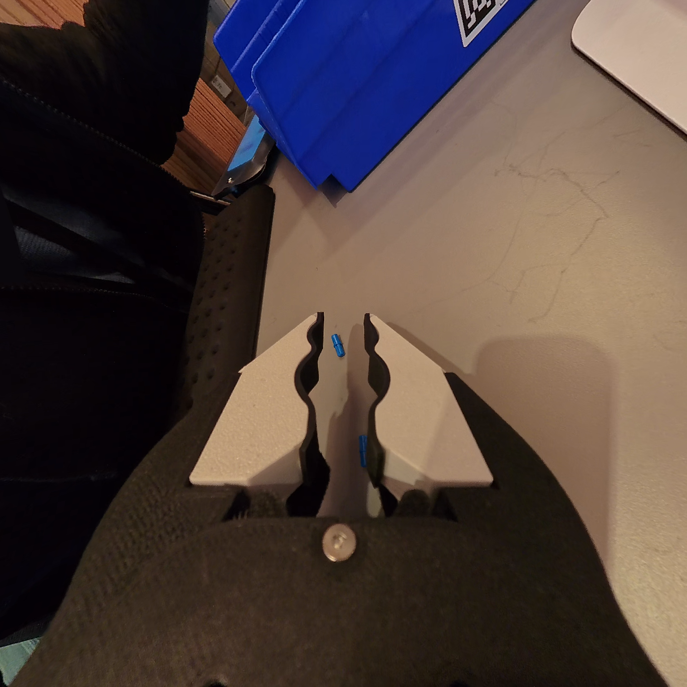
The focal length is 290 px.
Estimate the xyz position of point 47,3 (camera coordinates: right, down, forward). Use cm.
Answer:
(-38.0, -43.6, 36.9)

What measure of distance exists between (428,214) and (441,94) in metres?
0.105

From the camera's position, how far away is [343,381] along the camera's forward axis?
181mm

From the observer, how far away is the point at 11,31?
273 millimetres

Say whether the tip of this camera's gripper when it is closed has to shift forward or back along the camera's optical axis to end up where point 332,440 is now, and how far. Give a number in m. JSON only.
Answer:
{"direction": "forward", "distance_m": 0.020}

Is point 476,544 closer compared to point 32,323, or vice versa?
point 476,544

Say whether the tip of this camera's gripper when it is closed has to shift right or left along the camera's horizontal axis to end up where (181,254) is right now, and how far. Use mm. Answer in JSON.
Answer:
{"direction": "left", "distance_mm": 187}

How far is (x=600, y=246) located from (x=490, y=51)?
0.179 m

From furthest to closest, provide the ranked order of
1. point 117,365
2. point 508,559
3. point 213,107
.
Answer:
1. point 213,107
2. point 117,365
3. point 508,559

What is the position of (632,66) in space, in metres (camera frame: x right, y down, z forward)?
(0.139, -0.133, 0.139)

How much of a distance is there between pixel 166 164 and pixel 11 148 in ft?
1.176

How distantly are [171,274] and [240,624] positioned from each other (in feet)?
1.159

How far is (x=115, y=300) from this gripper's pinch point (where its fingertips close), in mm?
217

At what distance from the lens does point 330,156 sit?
209 mm

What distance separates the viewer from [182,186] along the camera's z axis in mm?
326

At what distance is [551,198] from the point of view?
0.144 metres

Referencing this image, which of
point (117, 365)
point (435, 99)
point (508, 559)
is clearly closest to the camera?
point (508, 559)

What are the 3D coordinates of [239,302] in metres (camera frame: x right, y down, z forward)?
(-0.092, -0.036, 0.254)

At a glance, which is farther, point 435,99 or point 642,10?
point 435,99

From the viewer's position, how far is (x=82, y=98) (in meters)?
0.306

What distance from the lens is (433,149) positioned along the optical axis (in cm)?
20.3

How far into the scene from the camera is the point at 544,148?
15.5 centimetres

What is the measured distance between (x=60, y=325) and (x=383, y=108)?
0.277 metres

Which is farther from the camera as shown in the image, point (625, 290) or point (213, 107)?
point (213, 107)

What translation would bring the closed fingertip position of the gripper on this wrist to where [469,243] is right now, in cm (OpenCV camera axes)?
(7.1, -4.1, 1.0)

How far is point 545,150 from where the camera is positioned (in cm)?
15.4

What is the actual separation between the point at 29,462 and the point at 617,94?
1.277ft
